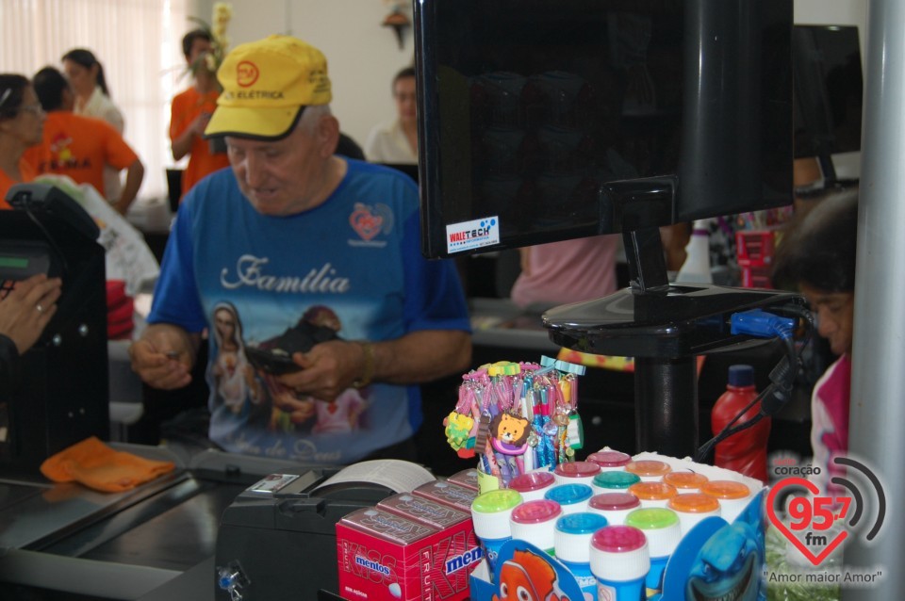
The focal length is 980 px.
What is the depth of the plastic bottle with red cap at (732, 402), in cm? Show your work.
Edge pixels: (748, 365), (741, 474)
True size ~ 15.0 cm
Apparent size = sqrt((748 - 741)**2 + (474 - 365)**2) = 109 px
Distance from the camera = focal length * true size / apparent size = 980 * 15.0 / 109 = 134.9 cm
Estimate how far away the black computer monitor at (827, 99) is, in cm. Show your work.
Edge pixels: (827, 25), (828, 154)
True size ~ 30.3 cm
Apparent size = sqrt((828 - 827)**2 + (154 - 25)**2) = 129 px
Distance from the camera = focal length * true size / apparent size = 980 * 30.3 / 129 = 230.2 cm
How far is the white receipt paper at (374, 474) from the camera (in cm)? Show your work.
Edge pixels: (332, 475), (435, 480)
True size ~ 12.3 cm
Apparent size = sqrt((435 - 332)**2 + (480 - 475)**2) = 103 px
Distance from the camera = focal length * true size / apparent size = 980 * 12.3 / 103 = 117.0 cm
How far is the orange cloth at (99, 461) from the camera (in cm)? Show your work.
Edge pixels: (40, 470), (174, 465)
True size ~ 24.4 cm
Apparent size = sqrt((174 - 40)**2 + (470 - 465)**2) = 134 px
Distance from the camera = focal length * true size / apparent size = 980 * 24.4 / 134 = 178.4 cm
